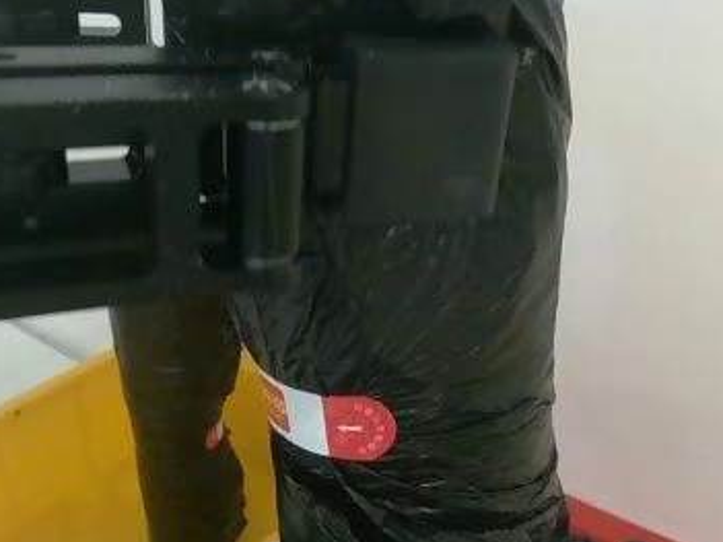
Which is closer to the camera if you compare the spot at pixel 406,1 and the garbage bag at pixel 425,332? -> the spot at pixel 406,1
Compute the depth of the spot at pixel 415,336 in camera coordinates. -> 9.7 cm
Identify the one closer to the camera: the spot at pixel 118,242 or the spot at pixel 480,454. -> the spot at pixel 118,242
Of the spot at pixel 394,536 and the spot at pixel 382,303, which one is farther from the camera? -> the spot at pixel 394,536
